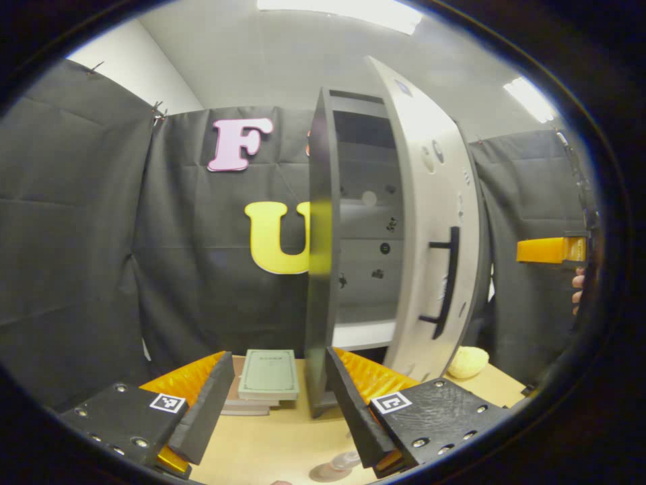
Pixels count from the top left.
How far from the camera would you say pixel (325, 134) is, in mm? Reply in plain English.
Measured from the camera, pixel (325, 134) is 398 mm away.
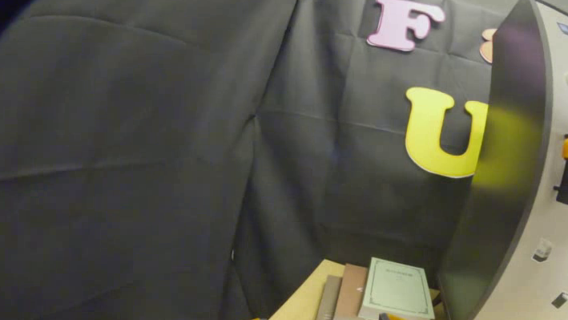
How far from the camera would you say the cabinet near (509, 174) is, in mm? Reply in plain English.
Measured from the camera, the cabinet near (509, 174) is 339 mm away.
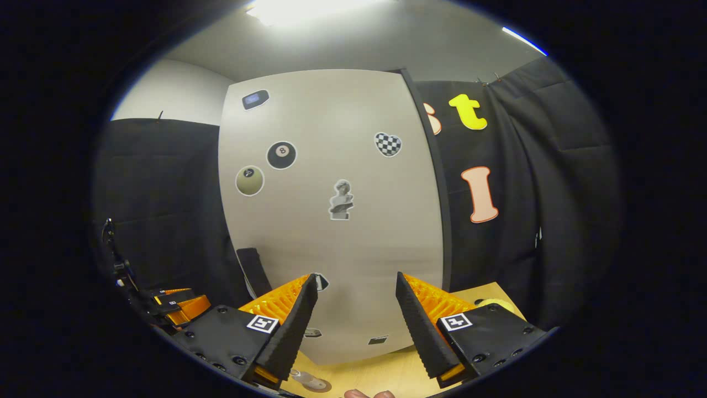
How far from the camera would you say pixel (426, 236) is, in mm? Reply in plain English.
Measured from the camera, pixel (426, 236) is 276 mm away.
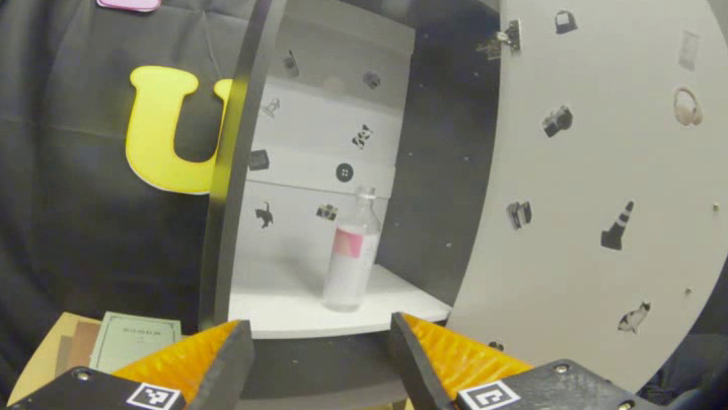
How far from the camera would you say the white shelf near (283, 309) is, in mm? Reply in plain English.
Measured from the camera, the white shelf near (283, 309) is 427 mm away.
